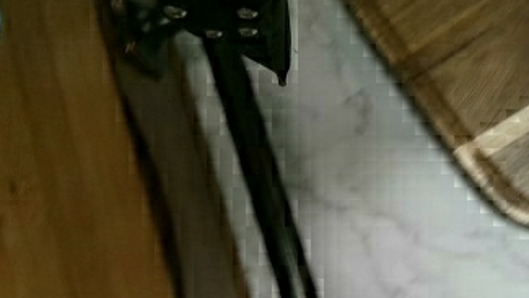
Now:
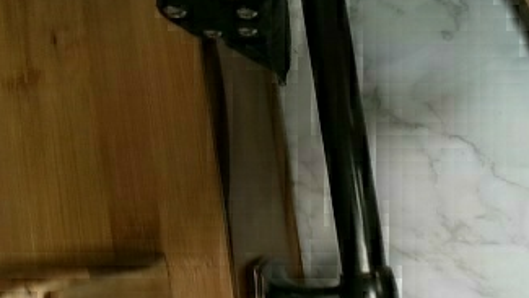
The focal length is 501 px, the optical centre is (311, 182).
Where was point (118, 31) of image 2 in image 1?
[71, 175]
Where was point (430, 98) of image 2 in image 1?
[354, 183]
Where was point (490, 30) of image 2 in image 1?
[394, 120]
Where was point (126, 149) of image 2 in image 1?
[88, 276]
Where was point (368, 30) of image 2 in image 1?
[292, 131]
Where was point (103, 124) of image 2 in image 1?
[65, 257]
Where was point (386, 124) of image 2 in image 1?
[320, 210]
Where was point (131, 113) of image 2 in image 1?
[89, 244]
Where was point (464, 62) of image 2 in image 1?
[377, 150]
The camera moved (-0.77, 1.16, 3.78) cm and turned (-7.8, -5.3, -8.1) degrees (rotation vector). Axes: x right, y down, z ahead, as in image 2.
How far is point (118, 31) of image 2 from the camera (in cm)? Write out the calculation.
Match in image 1: (71, 175)
Lens distortion: small
With the camera's turn undone = (71, 175) rotated by (7.8, 5.3, 8.1) degrees = (130, 78)
Shift in y = 78 - 31 = 47 px
Pixels from centre = 78 - 182 = -104 px
Depth = (focal length * move down - pixels from centre * move ahead) / shift = (501 * 1.16 - (-104) * 3.78) / 47 = (581.16 - (-393.12)) / 47 = 974.28 / 47 = 20.7 cm
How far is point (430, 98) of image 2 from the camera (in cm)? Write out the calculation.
Match in image 1: (354, 183)
Lens distortion: small
With the camera's turn undone = (354, 183) rotated by (7.8, 5.3, 8.1) degrees = (406, 124)
Shift in y = 124 - 98 = 26 px
Pixels from centre = 124 - 182 = -58 px
Depth = (focal length * move down - pixels from centre * move ahead) / shift = (501 * 1.16 - (-58) * 3.78) / 26 = (581.16 - (-219.24)) / 26 = 800.4 / 26 = 30.8 cm
